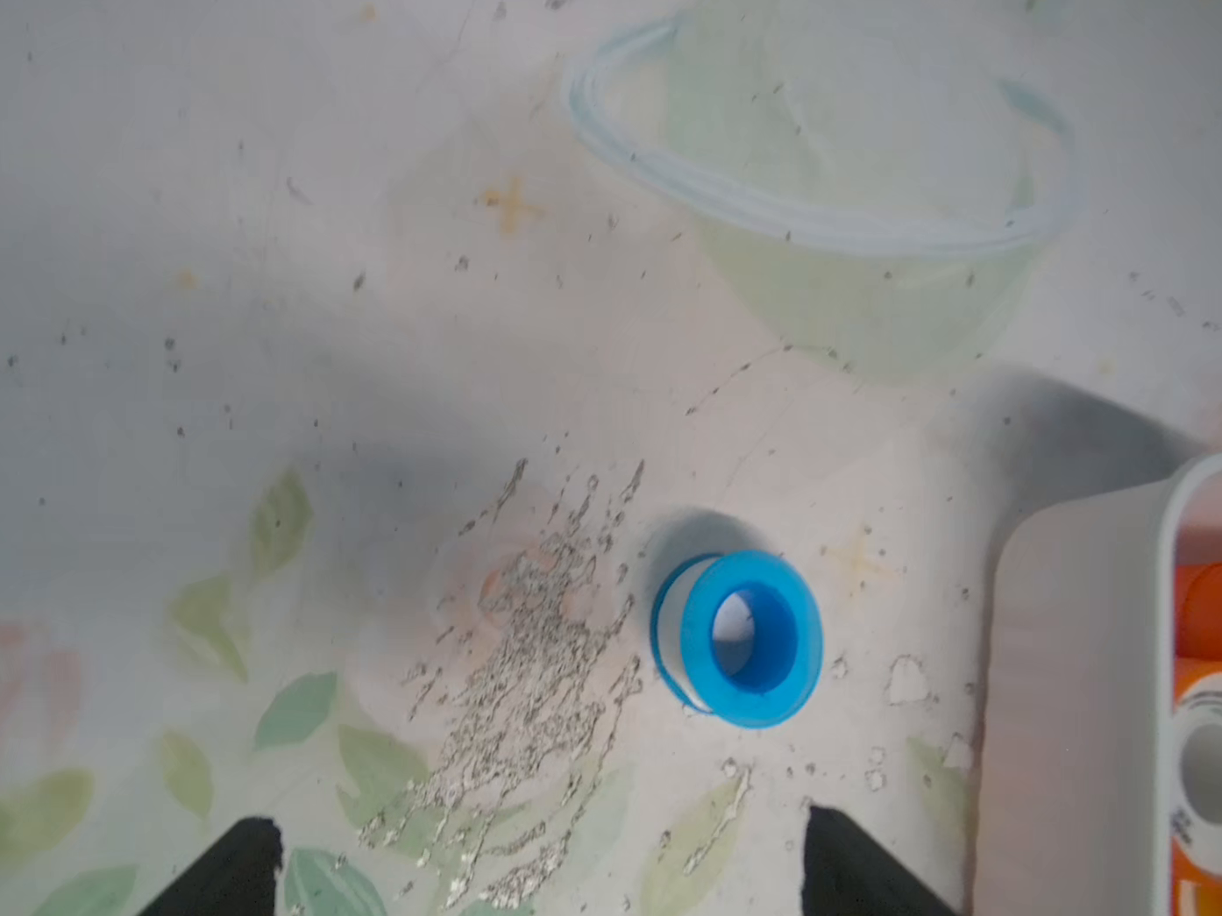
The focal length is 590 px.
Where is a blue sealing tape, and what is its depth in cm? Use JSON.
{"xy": [763, 689], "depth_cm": 19.5}
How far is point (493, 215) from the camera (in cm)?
21.5
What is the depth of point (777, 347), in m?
0.238
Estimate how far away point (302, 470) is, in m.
0.187
